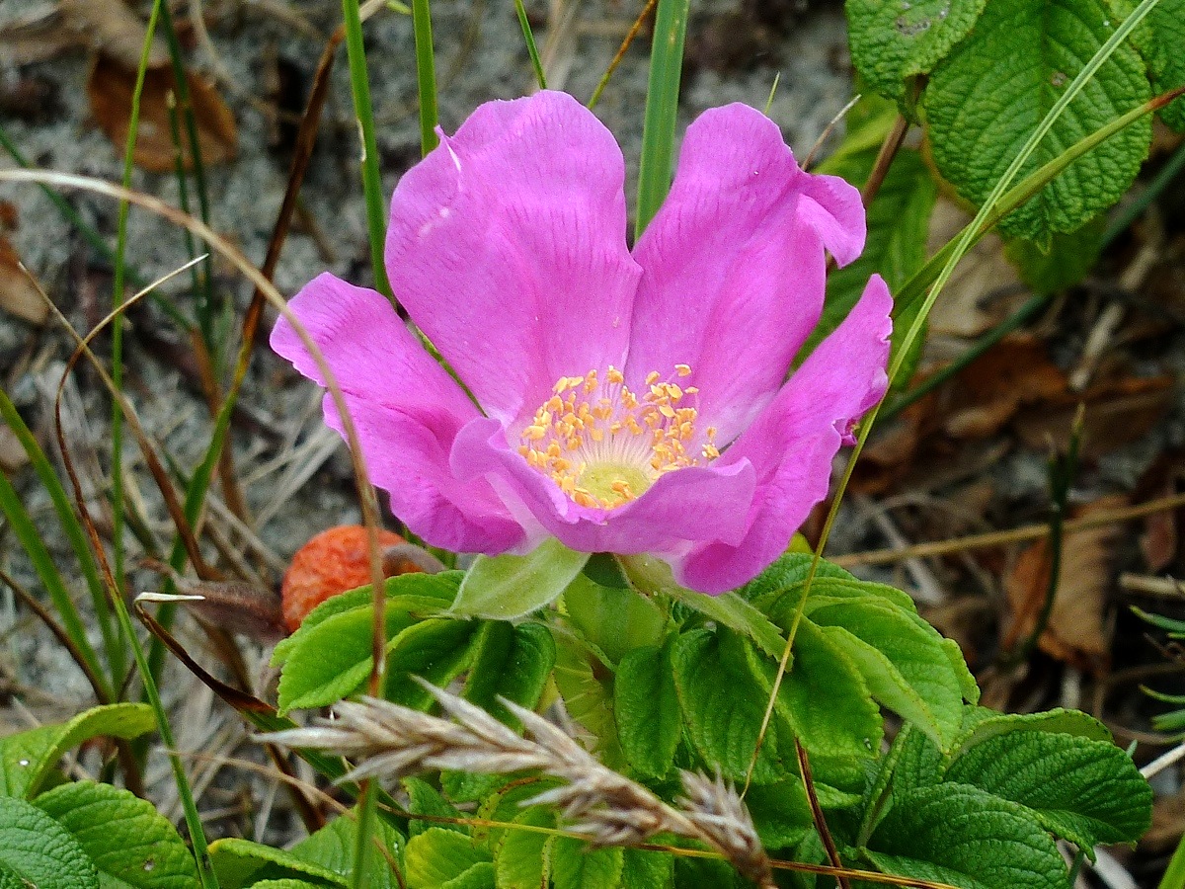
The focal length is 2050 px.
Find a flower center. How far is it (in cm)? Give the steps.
Location: (614, 435)
Endpoints: (519, 449), (713, 428)
Apparent size = sqrt((713 - 519)^2 + (449 - 428)^2) = 195 px
Actual size: about 2.5 cm
Depth = focal length * actual size / apparent size = 2050 * 2.5 / 195 = 26.3 cm
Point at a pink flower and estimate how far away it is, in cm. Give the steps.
Location: (603, 343)
Endpoints: (272, 333), (888, 352)
Apparent size = sqrt((888 - 272)^2 + (352 - 333)^2) = 616 px
Actual size: about 7.3 cm
Depth = focal length * actual size / apparent size = 2050 * 7.3 / 616 = 24.3 cm
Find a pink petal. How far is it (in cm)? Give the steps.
Location: (736, 266)
Endpoints: (703, 425), (771, 121)
Apparent size = sqrt((771 - 703)^2 + (425 - 121)^2) = 312 px
Actual size: about 3.8 cm
Depth = focal length * actual size / apparent size = 2050 * 3.8 / 312 = 25.0 cm
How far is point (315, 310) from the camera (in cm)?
23.4
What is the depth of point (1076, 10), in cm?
29.0
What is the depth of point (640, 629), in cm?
24.0
